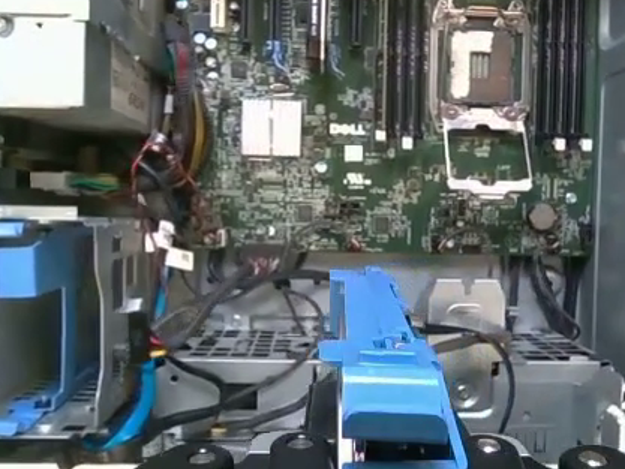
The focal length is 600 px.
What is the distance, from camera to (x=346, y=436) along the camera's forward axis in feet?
0.354

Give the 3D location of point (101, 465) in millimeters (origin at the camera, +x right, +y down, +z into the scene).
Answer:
(-111, 121, 314)

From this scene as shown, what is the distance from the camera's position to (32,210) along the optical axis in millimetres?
317

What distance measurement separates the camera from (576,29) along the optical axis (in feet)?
1.465

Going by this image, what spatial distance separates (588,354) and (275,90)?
0.960ft

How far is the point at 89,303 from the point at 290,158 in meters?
0.176

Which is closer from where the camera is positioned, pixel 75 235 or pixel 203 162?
pixel 75 235

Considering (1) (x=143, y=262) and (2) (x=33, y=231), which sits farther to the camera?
(1) (x=143, y=262)

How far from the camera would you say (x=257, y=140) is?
443mm

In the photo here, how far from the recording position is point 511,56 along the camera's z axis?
17.60 inches

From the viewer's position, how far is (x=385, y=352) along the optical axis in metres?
0.126

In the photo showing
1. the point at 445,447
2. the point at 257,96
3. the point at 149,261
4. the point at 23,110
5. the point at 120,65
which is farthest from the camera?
the point at 257,96

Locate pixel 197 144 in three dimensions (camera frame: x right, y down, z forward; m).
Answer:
(-0.074, -0.058, 0.386)

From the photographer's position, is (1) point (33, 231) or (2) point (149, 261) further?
(2) point (149, 261)

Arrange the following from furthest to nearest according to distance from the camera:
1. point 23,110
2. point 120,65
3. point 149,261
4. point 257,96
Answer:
point 257,96, point 149,261, point 120,65, point 23,110

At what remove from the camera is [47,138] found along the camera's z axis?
37.1 cm

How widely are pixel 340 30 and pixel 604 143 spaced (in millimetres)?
217

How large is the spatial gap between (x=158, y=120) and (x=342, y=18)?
15.8 cm

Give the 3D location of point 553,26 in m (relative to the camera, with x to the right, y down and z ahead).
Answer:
(0.185, -0.160, 0.446)

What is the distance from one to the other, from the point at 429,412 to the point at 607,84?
416mm

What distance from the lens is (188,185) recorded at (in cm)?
41.1

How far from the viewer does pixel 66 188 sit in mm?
373

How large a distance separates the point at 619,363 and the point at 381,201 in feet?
0.673
